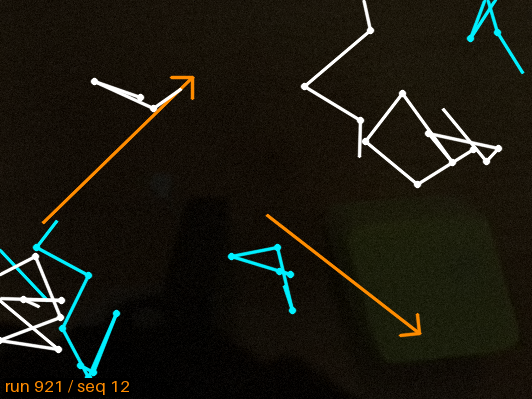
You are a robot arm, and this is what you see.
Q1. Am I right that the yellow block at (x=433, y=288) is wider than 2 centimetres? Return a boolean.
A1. True

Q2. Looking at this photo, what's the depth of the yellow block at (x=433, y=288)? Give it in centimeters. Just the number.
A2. 20

